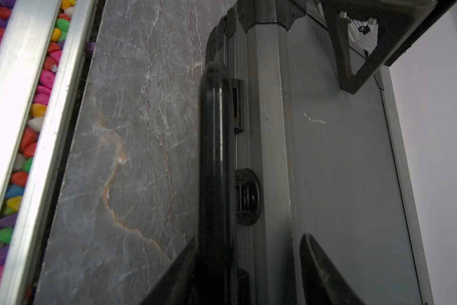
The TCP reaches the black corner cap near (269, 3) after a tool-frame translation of one centimetre right, ten centimetres up and seven centimetres forward.
